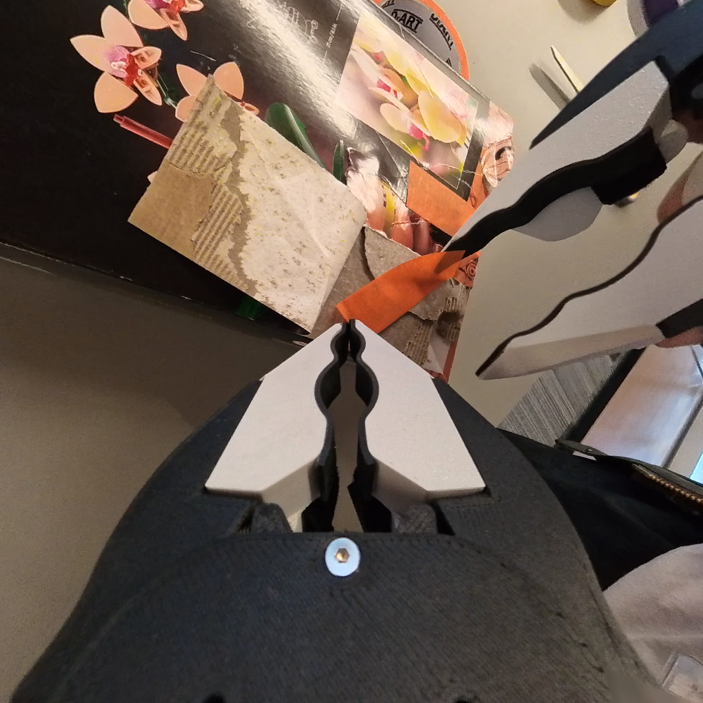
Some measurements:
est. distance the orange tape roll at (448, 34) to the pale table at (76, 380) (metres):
0.355
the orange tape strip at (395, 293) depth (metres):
0.163
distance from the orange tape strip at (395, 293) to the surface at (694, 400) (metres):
2.633
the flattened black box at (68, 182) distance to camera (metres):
0.113
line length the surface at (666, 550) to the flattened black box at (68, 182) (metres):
0.417
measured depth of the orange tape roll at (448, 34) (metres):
0.230
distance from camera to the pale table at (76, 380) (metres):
0.165
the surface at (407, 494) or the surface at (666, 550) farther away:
surface at (666, 550)
